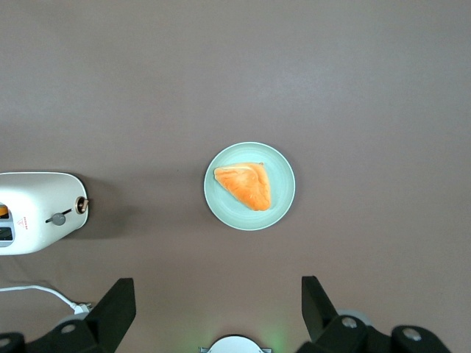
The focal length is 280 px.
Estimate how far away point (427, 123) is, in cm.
61.4
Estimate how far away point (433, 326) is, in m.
0.706
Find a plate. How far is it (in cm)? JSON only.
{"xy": [229, 209], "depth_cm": 64.8}
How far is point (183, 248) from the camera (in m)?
0.679
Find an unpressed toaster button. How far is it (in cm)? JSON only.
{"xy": [58, 219], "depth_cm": 52.4}
